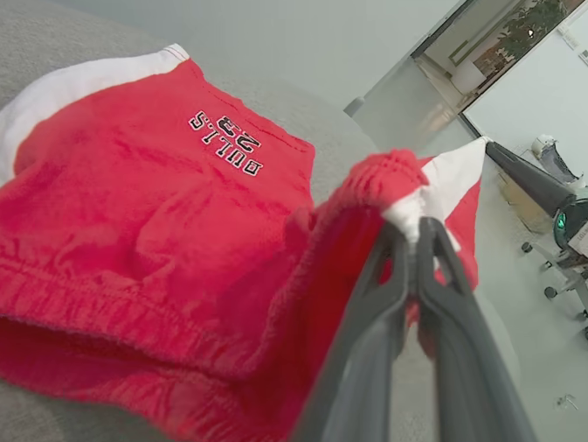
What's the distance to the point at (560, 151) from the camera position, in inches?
Maybe 130.4 inches.
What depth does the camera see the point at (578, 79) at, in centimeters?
Depth: 317.6 centimeters.
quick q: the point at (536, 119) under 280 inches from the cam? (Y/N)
Y.
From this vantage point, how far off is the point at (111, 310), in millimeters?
Estimated at 184 millimeters.
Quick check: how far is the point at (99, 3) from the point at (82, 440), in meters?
0.684 meters
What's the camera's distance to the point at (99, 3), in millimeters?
About 691 millimeters from the camera.
